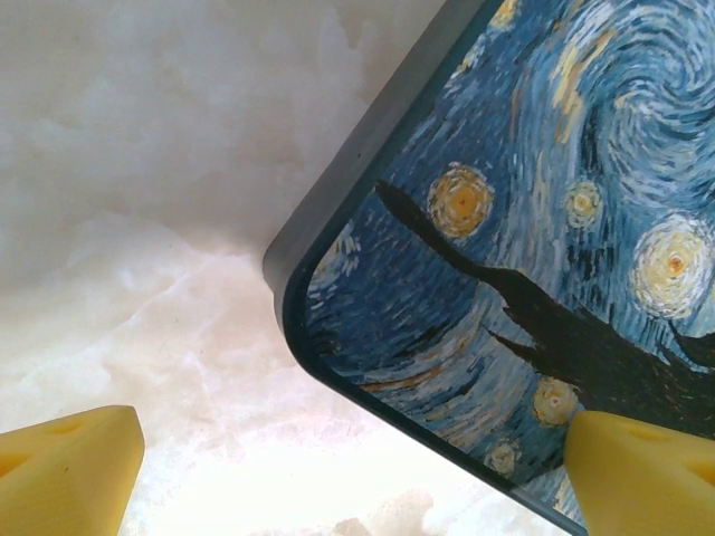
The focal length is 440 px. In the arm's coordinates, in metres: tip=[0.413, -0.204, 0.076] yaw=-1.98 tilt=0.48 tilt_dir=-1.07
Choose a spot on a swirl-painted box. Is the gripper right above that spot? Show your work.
Swirl-painted box: at (493, 268)
Going straight down, the gripper lands at: (299, 356)
Error right in the image: about 0.021 m
Error up in the image: about 0.036 m
Image right, in the arm's axes = (cos(yaw), sin(yaw)) = (cos(-1.98), sin(-1.98)) = (-0.398, -0.917)
Image up, in the arm's axes = (-sin(yaw), cos(yaw)) = (0.917, -0.398)
Move = error right * image right + error up * image up = 0.021 * (-0.398, -0.917) + 0.036 * (0.917, -0.398) = (0.025, -0.034) m
Target = tip + move = (0.413, -0.204) + (0.025, -0.034) = (0.438, -0.238) m
Length of the move = sqrt(0.025^2 + (-0.034)^2) = 0.042 m
Lined up (within 0.02 m)? 0.042 >= 0.02, so no
